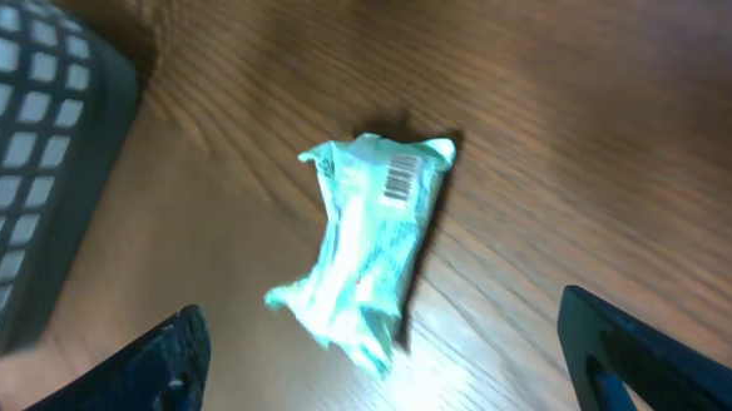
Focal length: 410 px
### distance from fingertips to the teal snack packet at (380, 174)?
4 inches

